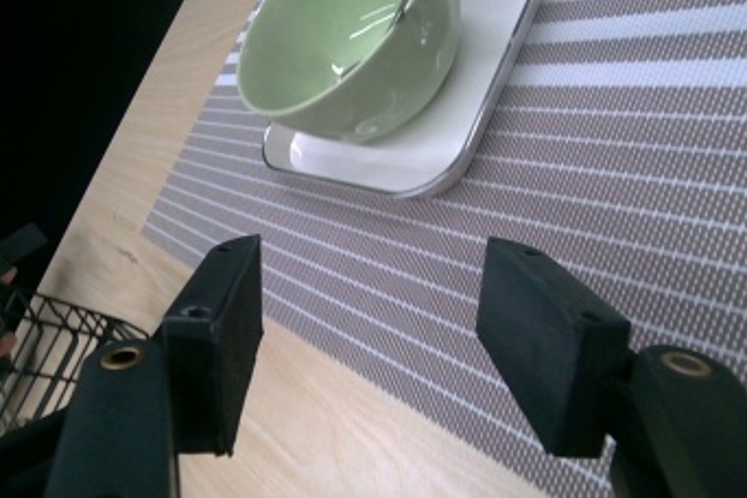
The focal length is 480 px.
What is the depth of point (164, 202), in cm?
41.4
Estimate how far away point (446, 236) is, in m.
0.214
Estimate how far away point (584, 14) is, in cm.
20.8
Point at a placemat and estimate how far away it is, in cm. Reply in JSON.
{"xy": [630, 171], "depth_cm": 17.3}
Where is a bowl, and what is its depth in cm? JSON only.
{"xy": [350, 46], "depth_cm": 28.1}
